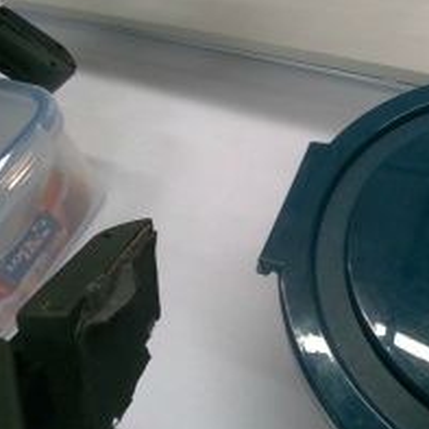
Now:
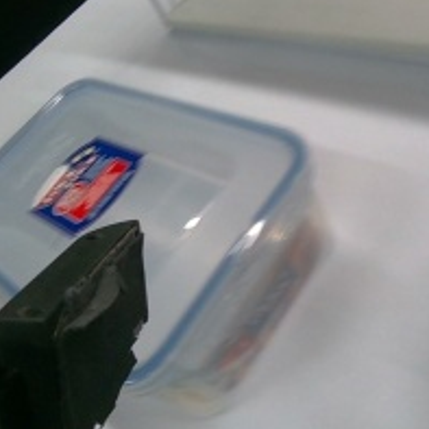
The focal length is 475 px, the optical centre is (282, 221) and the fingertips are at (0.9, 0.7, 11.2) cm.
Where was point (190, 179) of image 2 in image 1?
out of view
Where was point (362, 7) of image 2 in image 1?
[197, 0]
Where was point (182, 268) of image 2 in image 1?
out of view
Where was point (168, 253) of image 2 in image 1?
out of view
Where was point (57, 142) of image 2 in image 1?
out of view
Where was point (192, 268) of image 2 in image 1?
out of view
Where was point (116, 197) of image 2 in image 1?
out of view
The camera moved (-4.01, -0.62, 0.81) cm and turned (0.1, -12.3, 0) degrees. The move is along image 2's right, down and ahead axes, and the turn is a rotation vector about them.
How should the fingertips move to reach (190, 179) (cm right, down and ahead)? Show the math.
In image 1: out of view, so can't triangulate
Estimated depth ≈ 20.7 cm
Right of the camera = (x − centre x) × depth / focal length = (190 − 282) × 20.7 / 475 = -4.0 cm
Down from the camera = (y − centre y) × depth / focal length = (179 − 221) × 20.7 / 475 = -1.8 cm
Offset = (right, down, depth) − fingertips = (-4.0, -1.8, 20.7) − (0.9, 0.7, 11.2) = (-4.9, -2.5, 9.5) cm
Between the fingers? no
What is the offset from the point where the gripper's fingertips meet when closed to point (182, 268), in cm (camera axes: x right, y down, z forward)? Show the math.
In image 1: out of view, so can't triangulate
Estimated depth ≈ 18.2 cm
Right of the camera = (x − centre x) × depth / focal length = (182 − 282) × 18.2 / 475 = -3.8 cm
Down from the camera = (y − centre y) × depth / focal length = (268 − 221) × 18.2 / 475 = 1.8 cm
Offset = (right, down, depth) − fingertips = (-3.8, 1.8, 18.2) − (0.9, 0.7, 11.2) = (-4.7, 1.1, 7.0) cm
Between the fingers? no
